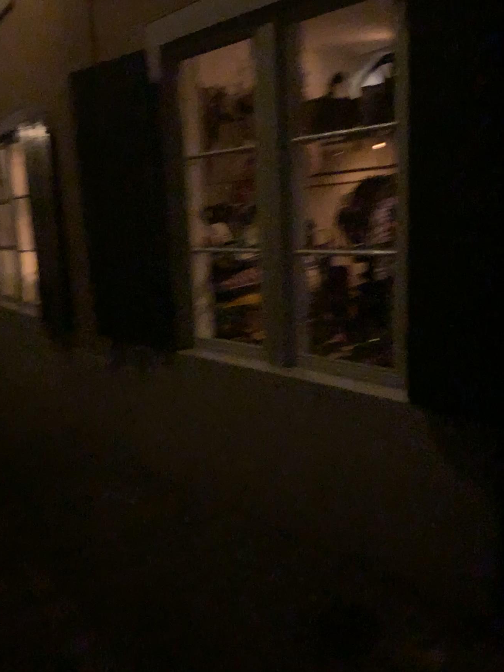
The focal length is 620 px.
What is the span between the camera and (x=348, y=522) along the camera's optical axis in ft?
8.74

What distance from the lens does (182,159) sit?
10.2 ft

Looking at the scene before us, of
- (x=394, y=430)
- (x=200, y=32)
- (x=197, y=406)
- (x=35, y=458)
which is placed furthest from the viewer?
(x=35, y=458)

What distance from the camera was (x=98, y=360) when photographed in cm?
407

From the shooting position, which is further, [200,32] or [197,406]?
[197,406]

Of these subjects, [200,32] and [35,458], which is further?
[35,458]

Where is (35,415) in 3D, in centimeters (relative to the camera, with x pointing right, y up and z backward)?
(-170, -62, -486)

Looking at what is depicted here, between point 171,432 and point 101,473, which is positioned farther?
point 101,473

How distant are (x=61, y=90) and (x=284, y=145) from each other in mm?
2004

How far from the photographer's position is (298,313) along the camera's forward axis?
109 inches

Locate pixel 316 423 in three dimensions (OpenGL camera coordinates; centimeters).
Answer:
(28, -38, -270)

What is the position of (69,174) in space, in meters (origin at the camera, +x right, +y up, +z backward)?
(-1.20, 1.07, -4.04)

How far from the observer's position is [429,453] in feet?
7.57

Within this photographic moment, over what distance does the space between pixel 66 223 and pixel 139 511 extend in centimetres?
210

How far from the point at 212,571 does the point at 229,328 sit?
1320 mm

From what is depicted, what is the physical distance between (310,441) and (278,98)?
4.88ft

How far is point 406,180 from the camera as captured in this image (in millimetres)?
2143

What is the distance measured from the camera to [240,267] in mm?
3388

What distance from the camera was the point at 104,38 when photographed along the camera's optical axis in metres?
3.32

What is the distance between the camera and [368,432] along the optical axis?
2.50 m

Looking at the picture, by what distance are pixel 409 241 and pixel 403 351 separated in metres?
0.40

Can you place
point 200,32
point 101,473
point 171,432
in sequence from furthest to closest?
point 101,473, point 171,432, point 200,32

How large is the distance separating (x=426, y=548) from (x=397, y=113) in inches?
64.1
